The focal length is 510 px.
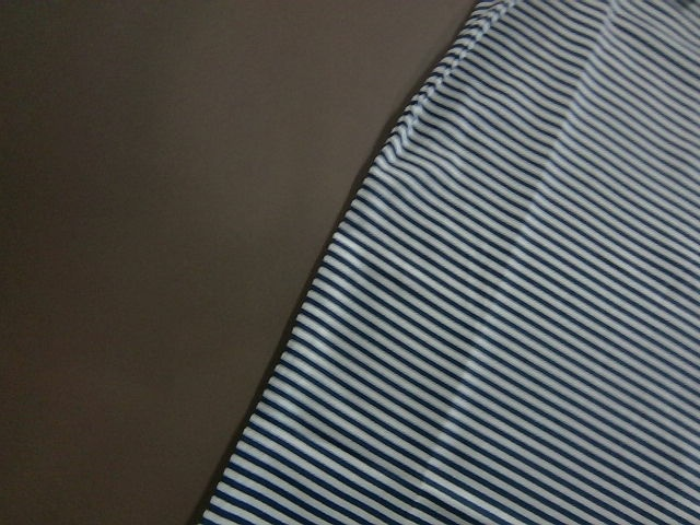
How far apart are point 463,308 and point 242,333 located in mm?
108

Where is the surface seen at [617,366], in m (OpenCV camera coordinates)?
(0.140, 0.053, 0.267)

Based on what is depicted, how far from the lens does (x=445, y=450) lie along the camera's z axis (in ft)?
0.807

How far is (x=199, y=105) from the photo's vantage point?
243mm

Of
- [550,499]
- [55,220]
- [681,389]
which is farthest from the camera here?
[681,389]

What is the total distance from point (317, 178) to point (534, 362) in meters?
0.143

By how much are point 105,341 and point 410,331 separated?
0.459 ft

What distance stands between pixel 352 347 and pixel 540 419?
10.4 cm

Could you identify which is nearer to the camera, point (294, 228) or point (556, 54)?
point (294, 228)

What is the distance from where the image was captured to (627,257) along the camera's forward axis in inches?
10.75

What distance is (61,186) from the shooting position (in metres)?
0.230

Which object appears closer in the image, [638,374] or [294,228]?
[294,228]

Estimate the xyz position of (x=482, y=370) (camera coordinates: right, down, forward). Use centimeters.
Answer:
(6.6, 5.2, 25.3)

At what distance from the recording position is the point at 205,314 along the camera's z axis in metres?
0.235

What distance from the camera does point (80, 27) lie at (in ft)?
0.781

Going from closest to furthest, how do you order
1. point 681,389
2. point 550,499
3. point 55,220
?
point 55,220 < point 550,499 < point 681,389

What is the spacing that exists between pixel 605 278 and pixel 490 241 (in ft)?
0.223

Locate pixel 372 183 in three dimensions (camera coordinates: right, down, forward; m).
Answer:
(0.011, -0.040, 0.248)

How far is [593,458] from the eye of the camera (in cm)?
25.9

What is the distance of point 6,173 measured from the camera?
0.227m

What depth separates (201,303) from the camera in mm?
235

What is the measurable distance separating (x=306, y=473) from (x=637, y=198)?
0.224 metres

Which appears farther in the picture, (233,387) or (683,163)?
(683,163)
